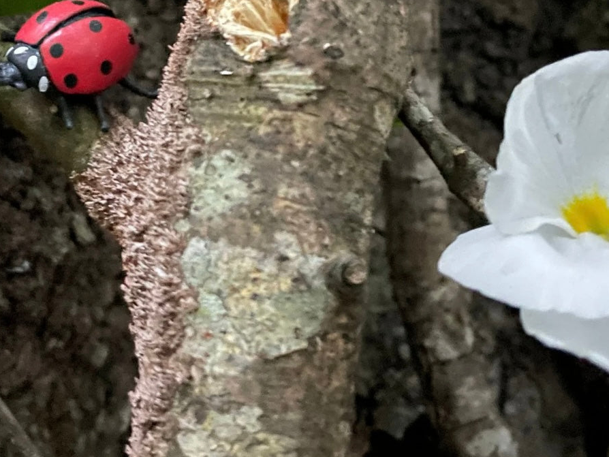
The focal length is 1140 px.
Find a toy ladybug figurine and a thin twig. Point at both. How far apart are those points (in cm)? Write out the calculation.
Toy ladybug figurine: pixel (68, 55), depth ≈ 29.0 cm
Thin twig: pixel (447, 152), depth ≈ 27.4 cm
Gap in the image plane ≈ 9.7 cm
Depth gap = 29.0 - 27.4 = 1.6 cm
Total distance = sqrt(gap in the image plane^2 + depth gap^2) = sqrt(9.7^2 + 1.6^2) = 9.8 cm
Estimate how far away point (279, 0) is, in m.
0.244
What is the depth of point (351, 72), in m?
0.242
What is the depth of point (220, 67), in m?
0.243
